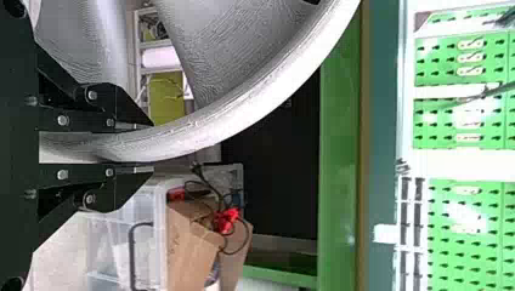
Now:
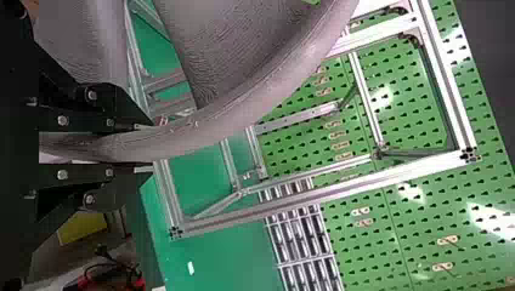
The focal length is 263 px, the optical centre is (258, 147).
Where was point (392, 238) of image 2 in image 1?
[494, 257]
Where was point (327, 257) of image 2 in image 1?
[418, 252]
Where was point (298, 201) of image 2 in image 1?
out of view
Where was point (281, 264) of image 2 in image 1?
hidden
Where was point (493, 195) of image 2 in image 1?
out of view
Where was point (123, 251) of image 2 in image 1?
[211, 177]
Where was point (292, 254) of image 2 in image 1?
hidden
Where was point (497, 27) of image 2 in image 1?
out of view
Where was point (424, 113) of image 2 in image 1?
out of view
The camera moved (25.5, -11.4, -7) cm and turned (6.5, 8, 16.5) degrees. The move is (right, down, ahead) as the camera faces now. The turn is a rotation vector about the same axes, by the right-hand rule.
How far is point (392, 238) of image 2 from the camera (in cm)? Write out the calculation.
Same point in image 1: (494, 257)
Lens distortion: small
Without the rotation = (494, 257) rotated by (-6.5, -8, -16.5) degrees = (465, 216)
Shift in x = 465 - 392 = 73 px
Pixels from centre = 465 - 258 = 207 px
Depth = (focal length * move right - pixels from centre * move ahead) / shift = (263 * 25.5 - 207 * (-7)) / 73 = (6706.5 - (-1449)) / 73 = 8155.5 / 73 = 111.7 cm
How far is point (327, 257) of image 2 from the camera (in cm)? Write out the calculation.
Same point in image 1: (418, 252)
Lens distortion: small
Without the rotation = (418, 252) rotated by (-6.5, -8, -16.5) degrees = (403, 234)
Shift in x = 403 - 327 = 76 px
Pixels from centre = 403 - 258 = 145 px
Depth = (focal length * move right - pixels from centre * move ahead) / shift = (263 * 25.5 - 145 * (-7)) / 76 = (6706.5 - (-1015)) / 76 = 7721.5 / 76 = 101.6 cm
